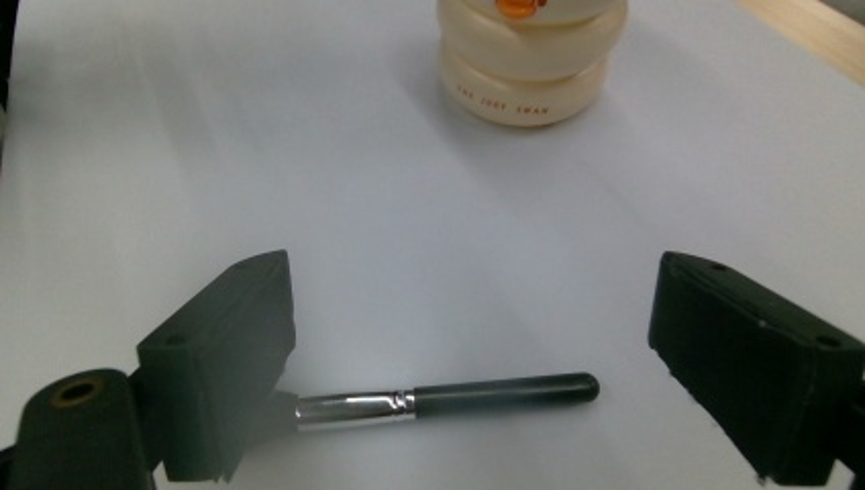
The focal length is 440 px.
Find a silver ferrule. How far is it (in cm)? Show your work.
Position in the image: (351, 409)
Edge pixels: (295, 414), (413, 405)
Apparent size = sqrt((413 - 295)^2 + (414 - 405)^2) = 118 px
Real size ≈ 4.7 cm
Distance from the camera = focal length * real size / apparent size = 440 * 4.7 / 118 = 17.5 cm
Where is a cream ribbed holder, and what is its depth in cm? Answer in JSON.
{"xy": [527, 47], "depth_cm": 21.3}
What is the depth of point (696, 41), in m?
0.302
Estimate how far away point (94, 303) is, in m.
0.210
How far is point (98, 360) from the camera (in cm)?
19.5
